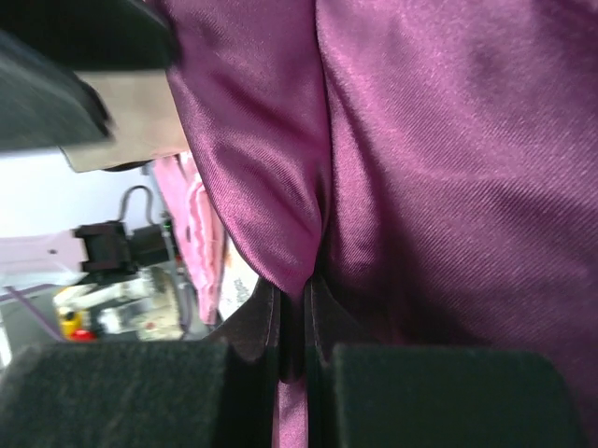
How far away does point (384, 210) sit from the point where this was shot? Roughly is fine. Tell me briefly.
Maybe 105 millimeters.
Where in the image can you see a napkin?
(439, 159)
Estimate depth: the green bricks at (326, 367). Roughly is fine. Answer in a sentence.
I can't tell, because I don't see any green bricks.
